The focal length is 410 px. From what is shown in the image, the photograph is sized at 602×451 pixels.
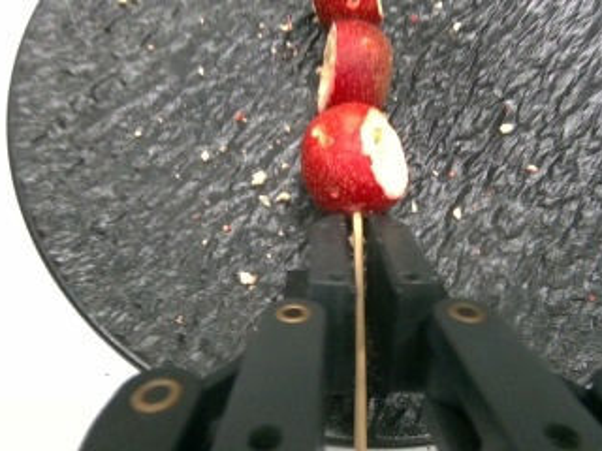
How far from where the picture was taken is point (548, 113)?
0.443 ft

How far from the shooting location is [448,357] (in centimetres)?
6.1

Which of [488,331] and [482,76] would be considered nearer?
[488,331]

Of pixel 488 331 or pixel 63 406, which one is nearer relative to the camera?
pixel 488 331

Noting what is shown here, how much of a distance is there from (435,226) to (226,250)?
0.205 ft

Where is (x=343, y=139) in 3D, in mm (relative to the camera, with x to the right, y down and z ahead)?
(10, -20, 93)

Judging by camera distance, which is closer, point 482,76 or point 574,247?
point 574,247

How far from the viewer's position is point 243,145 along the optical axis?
0.129 metres

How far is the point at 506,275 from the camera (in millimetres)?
115

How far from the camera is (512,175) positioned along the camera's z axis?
0.422ft

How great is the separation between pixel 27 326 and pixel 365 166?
10.6cm

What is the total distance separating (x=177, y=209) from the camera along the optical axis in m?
0.118

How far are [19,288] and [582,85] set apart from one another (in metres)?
0.192

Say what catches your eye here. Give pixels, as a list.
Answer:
- thin wooden skewer (358, 311)

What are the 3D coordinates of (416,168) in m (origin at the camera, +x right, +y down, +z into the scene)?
(0.037, -0.018, 0.130)

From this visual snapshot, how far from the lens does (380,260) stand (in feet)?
0.270

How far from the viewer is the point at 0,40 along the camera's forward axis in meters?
0.151

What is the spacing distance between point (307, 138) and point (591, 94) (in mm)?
106
